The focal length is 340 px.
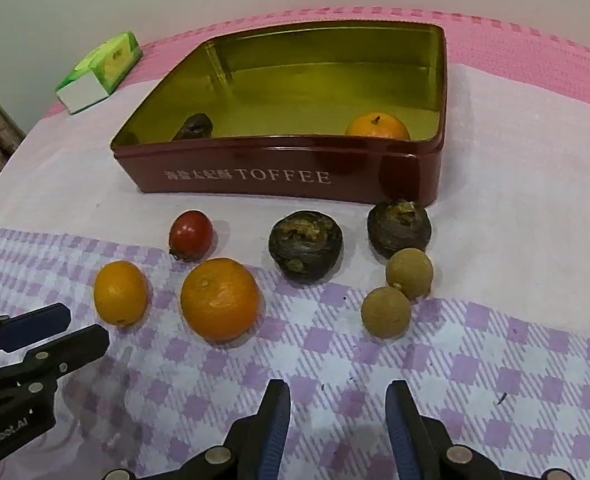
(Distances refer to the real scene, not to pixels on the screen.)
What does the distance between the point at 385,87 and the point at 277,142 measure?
0.478ft

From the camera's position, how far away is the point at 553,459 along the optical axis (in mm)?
101

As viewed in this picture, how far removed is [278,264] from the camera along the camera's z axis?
18.0cm

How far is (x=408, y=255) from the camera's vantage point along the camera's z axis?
156 millimetres

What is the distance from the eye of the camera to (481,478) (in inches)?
2.12

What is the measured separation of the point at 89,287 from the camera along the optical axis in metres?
0.228

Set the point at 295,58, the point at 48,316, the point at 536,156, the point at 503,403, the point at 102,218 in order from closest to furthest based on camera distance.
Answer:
the point at 503,403 → the point at 48,316 → the point at 536,156 → the point at 102,218 → the point at 295,58

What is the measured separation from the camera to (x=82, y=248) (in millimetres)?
254

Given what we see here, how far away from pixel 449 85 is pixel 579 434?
0.277 m

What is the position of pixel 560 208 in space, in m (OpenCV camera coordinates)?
(0.166, -0.029, 0.172)

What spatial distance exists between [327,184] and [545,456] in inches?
7.39

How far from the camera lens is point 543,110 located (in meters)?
0.225

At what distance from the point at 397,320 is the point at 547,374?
0.084 m

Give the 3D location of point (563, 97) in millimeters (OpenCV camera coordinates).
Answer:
(242, -152, 233)

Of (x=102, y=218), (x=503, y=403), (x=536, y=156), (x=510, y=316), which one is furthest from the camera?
(x=102, y=218)

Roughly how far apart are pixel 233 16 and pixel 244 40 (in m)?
0.223

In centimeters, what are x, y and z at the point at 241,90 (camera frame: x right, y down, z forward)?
(-5.6, -15.2, 32.1)

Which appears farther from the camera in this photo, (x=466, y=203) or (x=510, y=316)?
(x=466, y=203)

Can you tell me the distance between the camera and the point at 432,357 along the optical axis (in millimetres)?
145

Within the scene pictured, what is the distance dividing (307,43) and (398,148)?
20.5 cm

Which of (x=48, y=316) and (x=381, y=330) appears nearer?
(x=381, y=330)

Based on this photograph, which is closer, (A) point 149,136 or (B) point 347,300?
(B) point 347,300

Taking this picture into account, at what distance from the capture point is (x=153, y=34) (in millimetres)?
519
